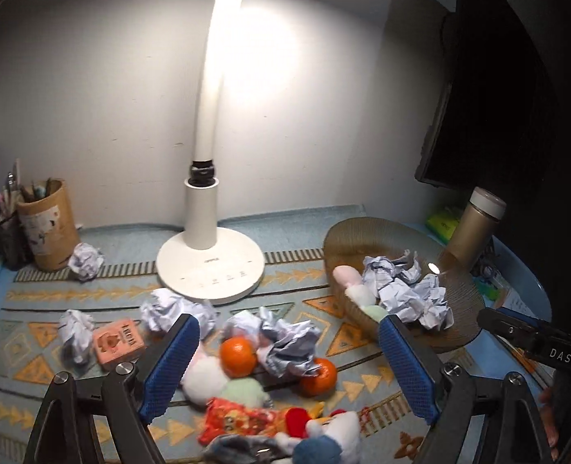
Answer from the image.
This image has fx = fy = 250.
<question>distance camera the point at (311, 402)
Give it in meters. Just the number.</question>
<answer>0.210</answer>
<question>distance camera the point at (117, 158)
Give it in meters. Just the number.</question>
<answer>0.310</answer>
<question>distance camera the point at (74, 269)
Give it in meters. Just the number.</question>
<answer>0.254</answer>
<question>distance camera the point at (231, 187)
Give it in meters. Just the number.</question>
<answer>0.408</answer>
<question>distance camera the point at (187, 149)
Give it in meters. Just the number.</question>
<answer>0.347</answer>
